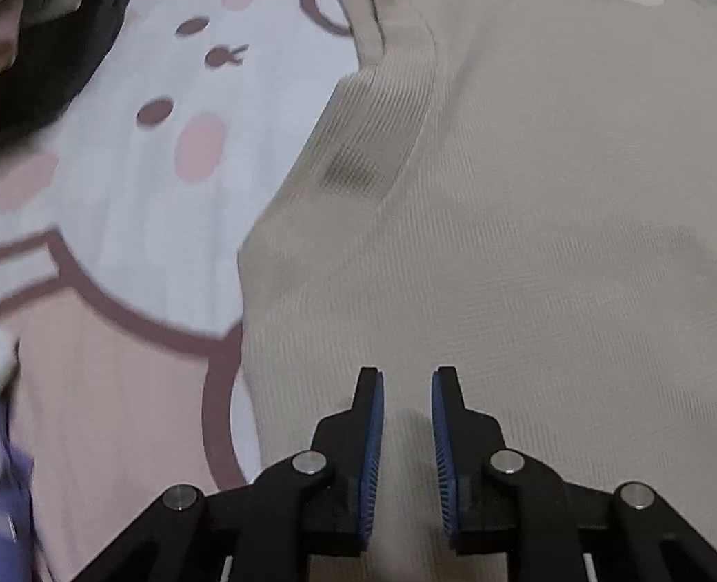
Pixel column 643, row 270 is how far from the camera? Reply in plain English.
Pixel column 643, row 270 appears at a camera distance of 6.4in.
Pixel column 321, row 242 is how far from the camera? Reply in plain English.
Pixel column 321, row 242 appears at a camera distance of 6.9in.
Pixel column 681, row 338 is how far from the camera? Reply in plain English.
Pixel column 681, row 338 appears at a camera distance of 5.9in.
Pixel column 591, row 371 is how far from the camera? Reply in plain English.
Pixel column 591, row 371 appears at a camera distance of 5.9in.
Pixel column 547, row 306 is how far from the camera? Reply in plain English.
Pixel column 547, row 306 appears at a camera distance of 6.3in.
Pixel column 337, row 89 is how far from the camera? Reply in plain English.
Pixel column 337, row 89 appears at a camera distance of 8.0in.
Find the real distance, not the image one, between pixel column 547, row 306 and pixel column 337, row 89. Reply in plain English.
distance from pixel column 547, row 306 to pixel column 337, row 89 is roughly 5.9in
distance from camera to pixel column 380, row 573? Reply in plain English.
In camera coordinates, pixel column 380, row 573 has a depth of 4.9in.
